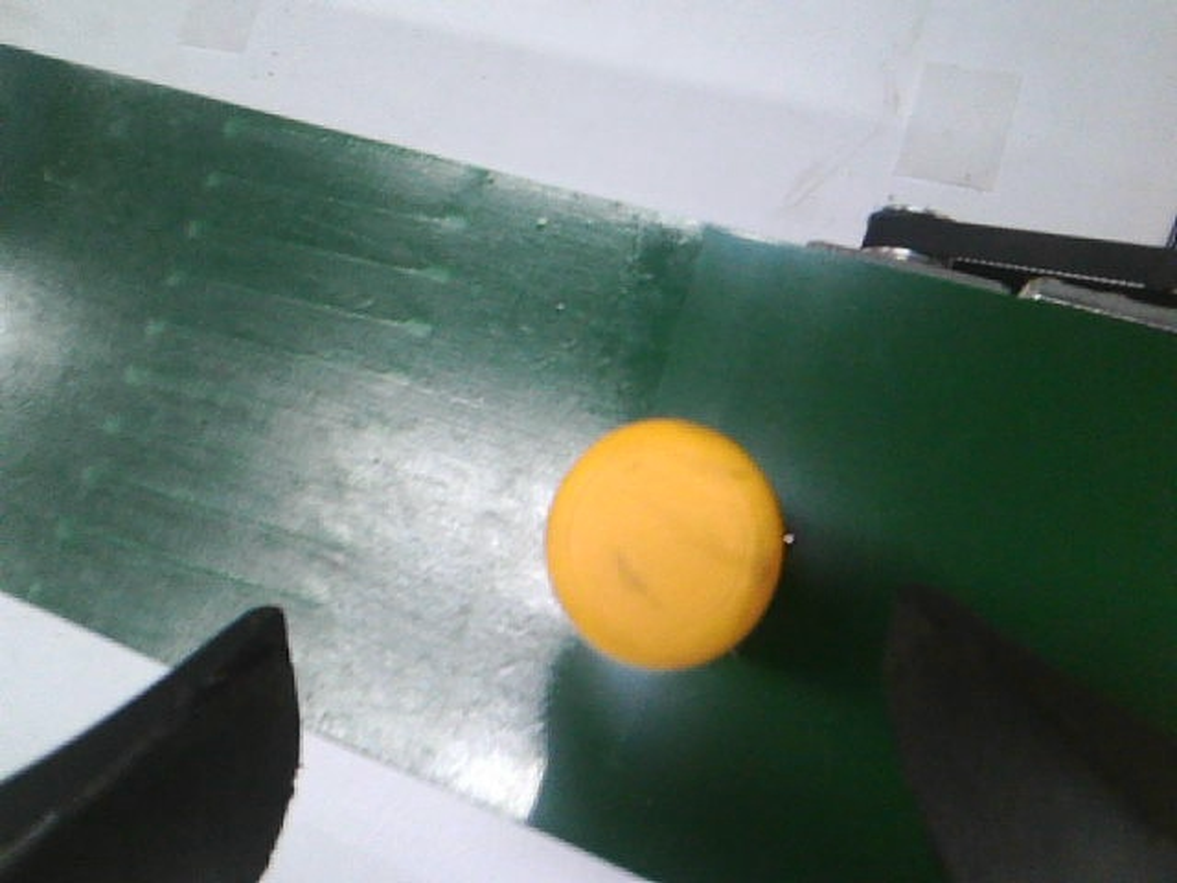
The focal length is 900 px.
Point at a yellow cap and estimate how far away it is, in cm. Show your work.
Location: (664, 543)
Opposite edges: (625, 663), (703, 428)
Size in pixels = √((703 - 625)² + (663 - 428)²) = 248 px
True size ≈ 4.2 cm
Distance = focal length · true size / size in pixels = 900 · 4.2 / 248 = 15.2 cm
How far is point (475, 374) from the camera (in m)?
0.233
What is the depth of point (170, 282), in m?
0.255
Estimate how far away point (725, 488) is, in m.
0.150
